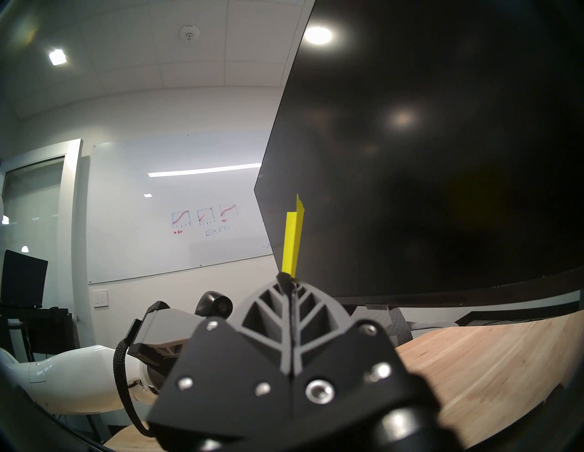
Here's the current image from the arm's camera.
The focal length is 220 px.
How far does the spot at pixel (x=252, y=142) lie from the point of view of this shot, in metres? approximately 2.169 metres
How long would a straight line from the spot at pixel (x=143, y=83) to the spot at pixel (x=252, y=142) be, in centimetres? approximately 126.9 centimetres
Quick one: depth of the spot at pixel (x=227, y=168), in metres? approximately 2.016 metres
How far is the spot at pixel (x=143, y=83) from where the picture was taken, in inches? approximately 76.5 inches
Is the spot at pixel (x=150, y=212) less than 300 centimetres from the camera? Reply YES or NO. YES
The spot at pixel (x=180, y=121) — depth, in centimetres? approximately 203.8 centimetres
